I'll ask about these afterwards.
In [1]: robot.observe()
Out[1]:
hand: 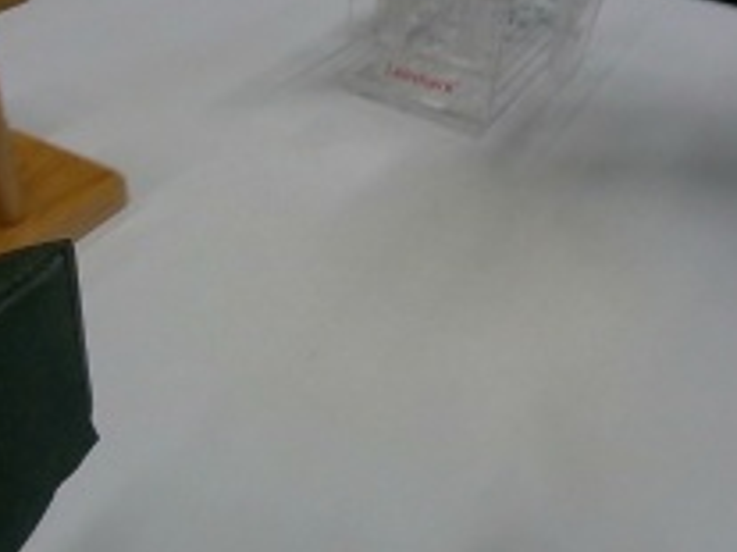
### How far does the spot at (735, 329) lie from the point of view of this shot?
~282 millimetres

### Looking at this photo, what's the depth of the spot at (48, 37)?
~423 millimetres

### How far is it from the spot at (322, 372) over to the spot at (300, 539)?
~59 millimetres

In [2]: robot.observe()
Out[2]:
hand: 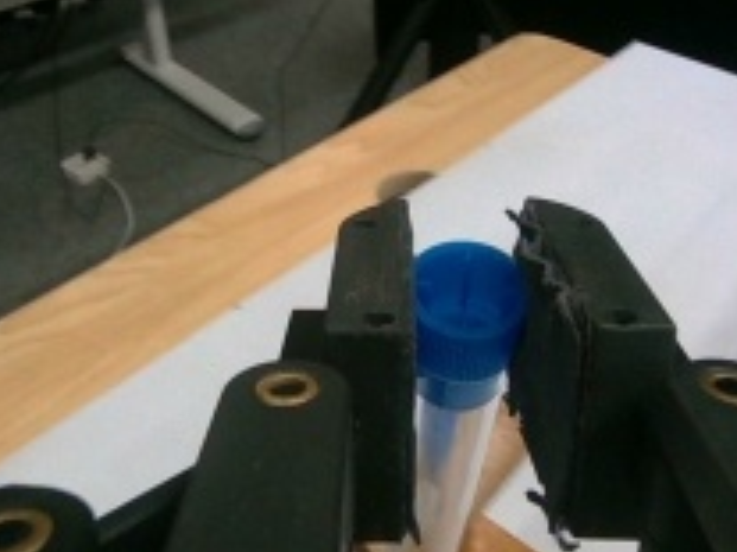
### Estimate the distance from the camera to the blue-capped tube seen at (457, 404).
~98 millimetres

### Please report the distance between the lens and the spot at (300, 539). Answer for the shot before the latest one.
~209 millimetres

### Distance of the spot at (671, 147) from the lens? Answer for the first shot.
~379 millimetres

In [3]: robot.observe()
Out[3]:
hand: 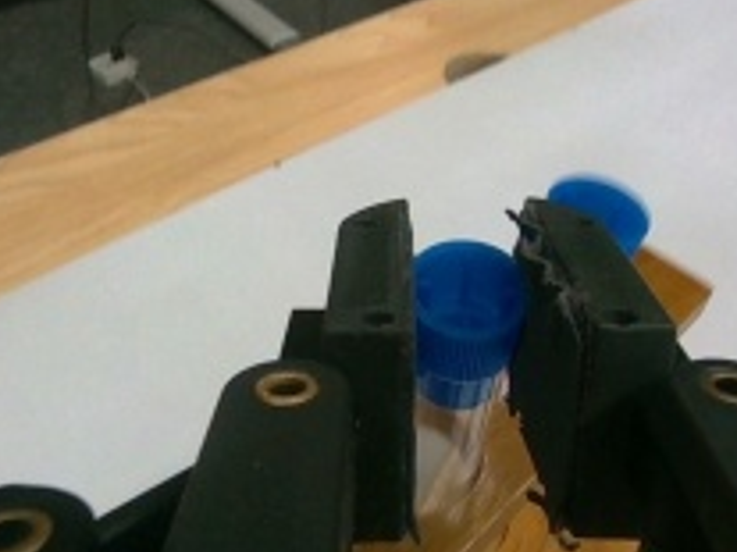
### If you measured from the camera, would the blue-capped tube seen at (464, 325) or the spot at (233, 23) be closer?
the blue-capped tube seen at (464, 325)

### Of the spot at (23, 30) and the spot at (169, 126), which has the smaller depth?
the spot at (169, 126)

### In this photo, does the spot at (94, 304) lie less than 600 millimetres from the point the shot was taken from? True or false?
true

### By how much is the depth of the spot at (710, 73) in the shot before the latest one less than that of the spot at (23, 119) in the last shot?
802 millimetres

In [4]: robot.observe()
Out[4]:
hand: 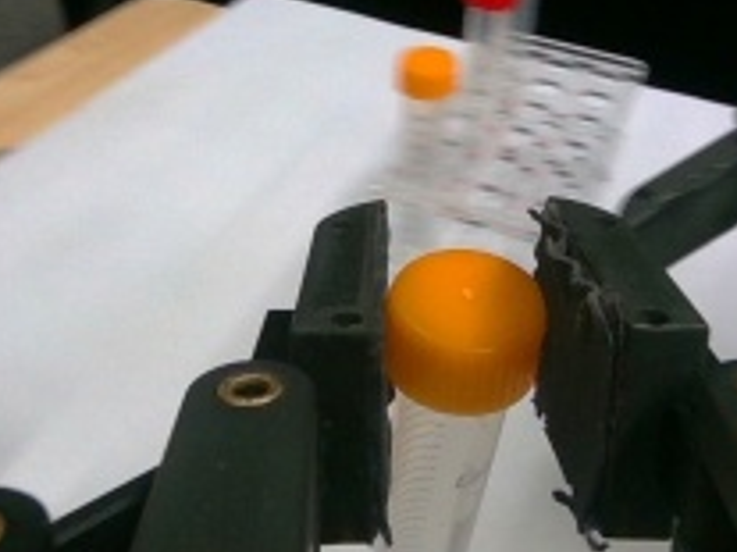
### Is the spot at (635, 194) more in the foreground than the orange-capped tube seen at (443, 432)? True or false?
false

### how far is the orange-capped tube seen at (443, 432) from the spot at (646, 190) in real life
~113 millimetres

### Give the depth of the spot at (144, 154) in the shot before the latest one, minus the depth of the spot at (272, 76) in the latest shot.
-146 millimetres

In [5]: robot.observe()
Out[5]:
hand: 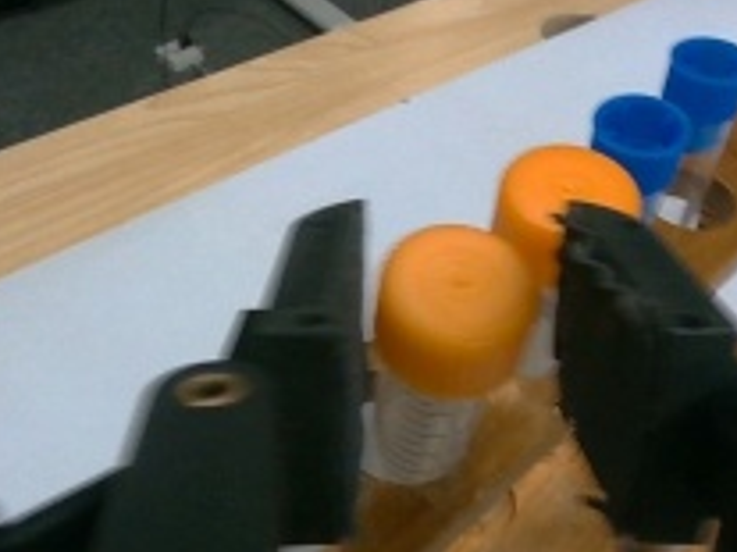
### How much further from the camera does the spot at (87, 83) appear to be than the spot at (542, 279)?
~1361 millimetres

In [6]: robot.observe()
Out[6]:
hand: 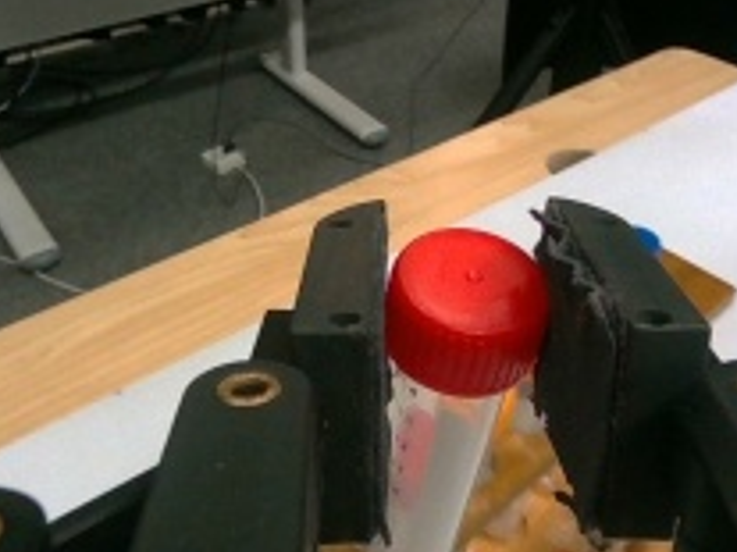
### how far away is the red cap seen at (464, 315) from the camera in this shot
~93 millimetres

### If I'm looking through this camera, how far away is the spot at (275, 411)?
~67 millimetres

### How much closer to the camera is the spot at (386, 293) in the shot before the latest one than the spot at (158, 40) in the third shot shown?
1472 millimetres

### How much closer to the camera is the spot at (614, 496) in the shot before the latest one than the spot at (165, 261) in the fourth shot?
284 millimetres

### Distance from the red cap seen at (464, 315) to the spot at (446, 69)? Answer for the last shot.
~2033 millimetres

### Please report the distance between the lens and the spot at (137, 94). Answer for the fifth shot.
~1440 millimetres

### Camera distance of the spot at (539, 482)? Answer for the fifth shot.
~202 millimetres

